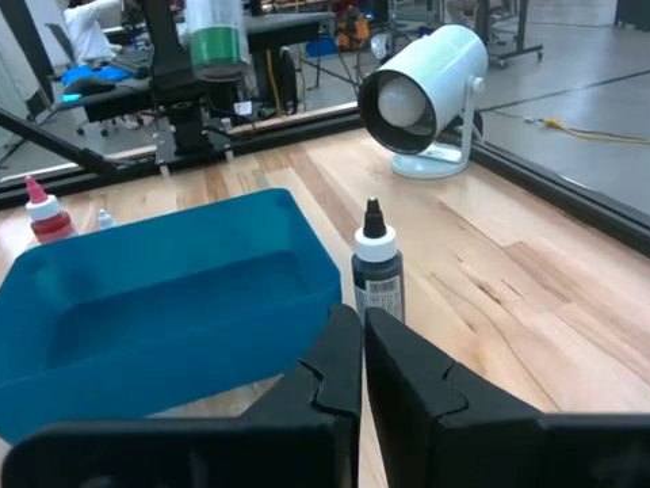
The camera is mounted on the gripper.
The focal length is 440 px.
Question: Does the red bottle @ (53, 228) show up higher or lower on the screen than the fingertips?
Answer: higher

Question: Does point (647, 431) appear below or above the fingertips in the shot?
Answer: below

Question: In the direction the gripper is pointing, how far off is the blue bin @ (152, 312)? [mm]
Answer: roughly 264 mm

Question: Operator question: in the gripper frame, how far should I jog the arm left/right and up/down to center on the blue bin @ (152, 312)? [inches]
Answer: 6.5 in to the left; 5.7 in down

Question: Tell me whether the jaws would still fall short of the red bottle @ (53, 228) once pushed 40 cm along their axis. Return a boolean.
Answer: false

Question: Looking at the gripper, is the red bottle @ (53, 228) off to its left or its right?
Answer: left

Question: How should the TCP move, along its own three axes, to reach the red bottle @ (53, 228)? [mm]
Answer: 268 mm to the left; 77 mm down; 307 mm forward

